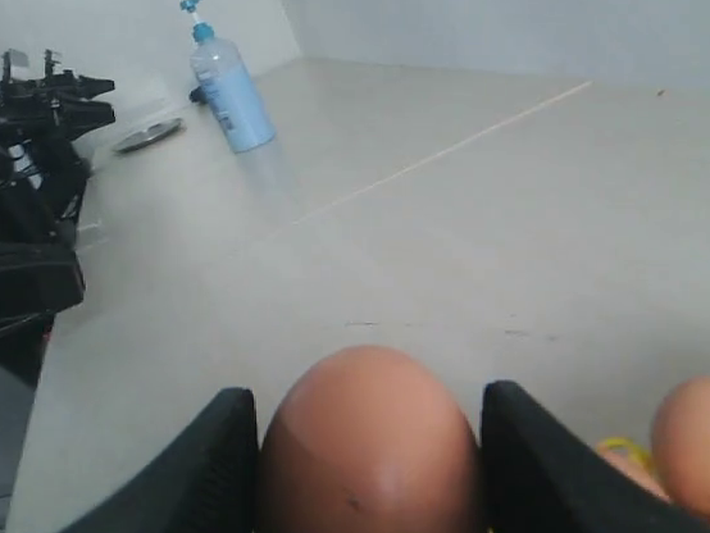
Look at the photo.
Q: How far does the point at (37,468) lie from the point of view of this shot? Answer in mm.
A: Around 472 mm.
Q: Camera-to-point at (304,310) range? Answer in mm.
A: Around 531 mm.
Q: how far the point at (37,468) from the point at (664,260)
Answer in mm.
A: Around 465 mm.
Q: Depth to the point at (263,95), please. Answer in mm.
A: Around 1581 mm.
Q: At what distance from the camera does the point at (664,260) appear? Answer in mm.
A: Around 416 mm.
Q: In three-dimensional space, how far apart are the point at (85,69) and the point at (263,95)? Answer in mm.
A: Around 621 mm.
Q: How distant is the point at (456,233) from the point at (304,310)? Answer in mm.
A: Around 150 mm.
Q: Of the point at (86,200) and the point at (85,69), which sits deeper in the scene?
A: The point at (85,69).
